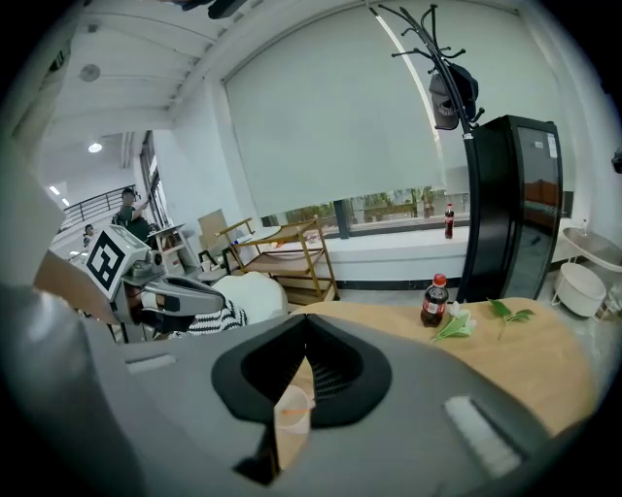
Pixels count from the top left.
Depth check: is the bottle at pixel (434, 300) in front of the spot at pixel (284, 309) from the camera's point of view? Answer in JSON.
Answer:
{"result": true}
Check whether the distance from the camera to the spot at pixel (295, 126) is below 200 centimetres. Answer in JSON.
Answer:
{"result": true}
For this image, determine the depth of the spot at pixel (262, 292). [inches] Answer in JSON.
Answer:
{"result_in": 32.4}
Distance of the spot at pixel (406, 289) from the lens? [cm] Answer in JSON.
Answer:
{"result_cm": 97.2}
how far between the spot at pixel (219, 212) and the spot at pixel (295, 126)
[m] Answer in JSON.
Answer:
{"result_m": 1.236}
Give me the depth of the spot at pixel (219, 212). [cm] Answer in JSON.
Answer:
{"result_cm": 155.1}
